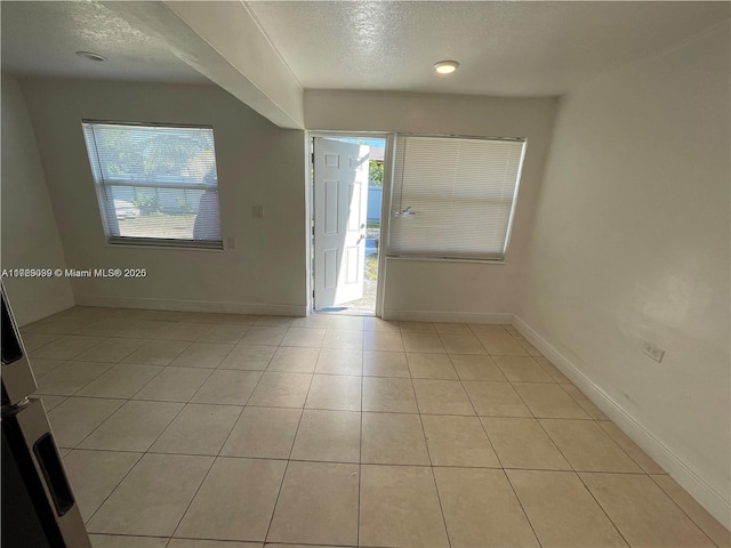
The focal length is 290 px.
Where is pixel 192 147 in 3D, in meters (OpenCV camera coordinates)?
(-1.68, -1.23, 2.78)

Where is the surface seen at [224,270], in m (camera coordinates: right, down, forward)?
(-1.53, -0.04, 3.10)

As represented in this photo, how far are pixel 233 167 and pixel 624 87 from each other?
10.2 ft

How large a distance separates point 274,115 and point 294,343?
1879 millimetres

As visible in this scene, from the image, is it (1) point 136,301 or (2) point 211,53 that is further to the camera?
(1) point 136,301

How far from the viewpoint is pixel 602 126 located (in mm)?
2053

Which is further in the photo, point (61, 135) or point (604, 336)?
point (61, 135)

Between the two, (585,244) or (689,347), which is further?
(585,244)

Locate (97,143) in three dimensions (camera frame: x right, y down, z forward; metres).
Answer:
(-2.61, -1.27, 2.78)

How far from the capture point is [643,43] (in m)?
1.60

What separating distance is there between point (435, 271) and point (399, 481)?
203cm

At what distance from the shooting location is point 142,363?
88.4 inches

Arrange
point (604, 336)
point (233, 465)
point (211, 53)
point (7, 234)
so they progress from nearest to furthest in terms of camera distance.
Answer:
point (211, 53), point (233, 465), point (604, 336), point (7, 234)

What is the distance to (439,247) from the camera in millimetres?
3006

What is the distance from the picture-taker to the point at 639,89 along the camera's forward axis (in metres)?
1.77

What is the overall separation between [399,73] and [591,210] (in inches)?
68.7

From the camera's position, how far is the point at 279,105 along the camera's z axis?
1.85 meters

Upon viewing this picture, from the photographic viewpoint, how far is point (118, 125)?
108 inches

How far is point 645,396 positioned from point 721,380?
407 mm

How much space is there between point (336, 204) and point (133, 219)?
2.13 metres

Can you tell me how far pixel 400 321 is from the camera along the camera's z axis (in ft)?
10.4

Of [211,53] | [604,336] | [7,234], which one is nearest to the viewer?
[211,53]

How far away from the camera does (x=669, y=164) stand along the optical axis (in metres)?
1.58
